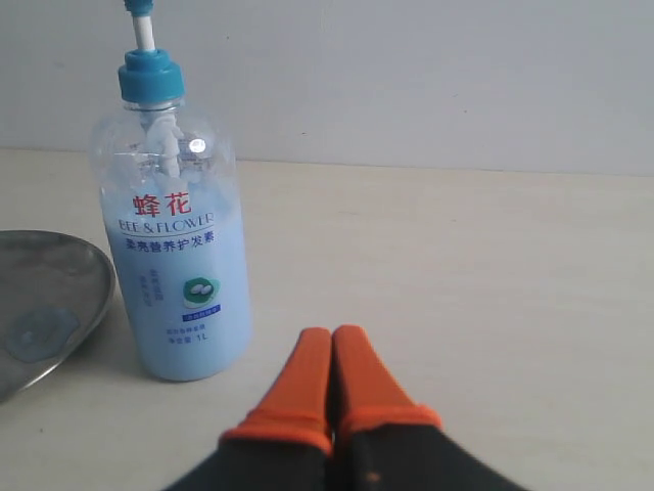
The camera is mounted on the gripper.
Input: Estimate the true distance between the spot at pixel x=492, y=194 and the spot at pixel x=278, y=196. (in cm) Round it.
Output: 26 cm
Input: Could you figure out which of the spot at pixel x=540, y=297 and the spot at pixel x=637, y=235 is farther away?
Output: the spot at pixel x=637, y=235
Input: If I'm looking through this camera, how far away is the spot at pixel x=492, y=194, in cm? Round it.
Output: 62 cm
